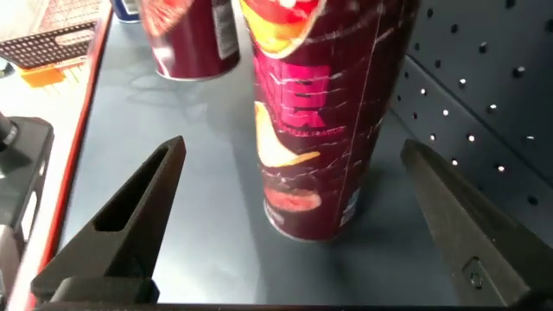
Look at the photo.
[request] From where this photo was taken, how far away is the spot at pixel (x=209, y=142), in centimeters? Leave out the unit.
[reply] 28.0
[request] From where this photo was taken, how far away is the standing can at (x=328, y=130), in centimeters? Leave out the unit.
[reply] 11.2
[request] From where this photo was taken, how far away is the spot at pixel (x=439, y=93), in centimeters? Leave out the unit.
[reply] 21.2
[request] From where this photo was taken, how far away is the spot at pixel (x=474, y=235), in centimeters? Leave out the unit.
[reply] 7.7
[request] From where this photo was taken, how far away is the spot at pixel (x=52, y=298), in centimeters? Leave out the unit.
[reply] 5.7
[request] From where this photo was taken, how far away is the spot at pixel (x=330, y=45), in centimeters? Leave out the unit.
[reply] 8.4
